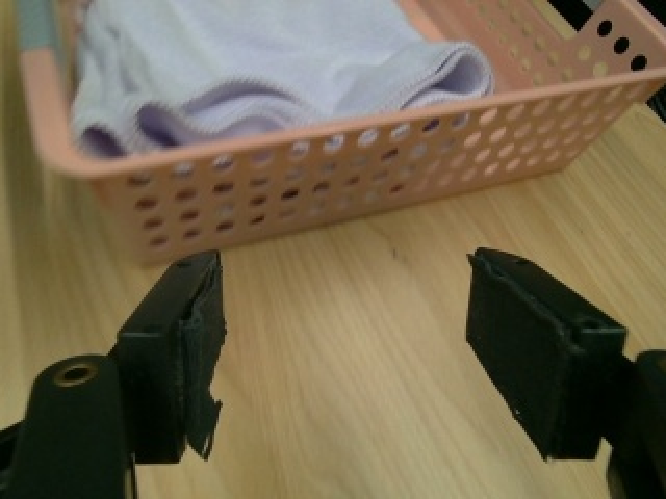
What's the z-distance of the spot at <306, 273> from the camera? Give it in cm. ~22.9 centimeters
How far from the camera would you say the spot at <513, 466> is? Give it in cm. ~20.0 centimeters
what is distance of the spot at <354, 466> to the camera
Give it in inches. ~7.4 inches
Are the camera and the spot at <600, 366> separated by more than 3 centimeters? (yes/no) yes
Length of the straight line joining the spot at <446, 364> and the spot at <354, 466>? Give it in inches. ~2.5 inches
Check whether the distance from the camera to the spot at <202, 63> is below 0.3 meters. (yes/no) yes
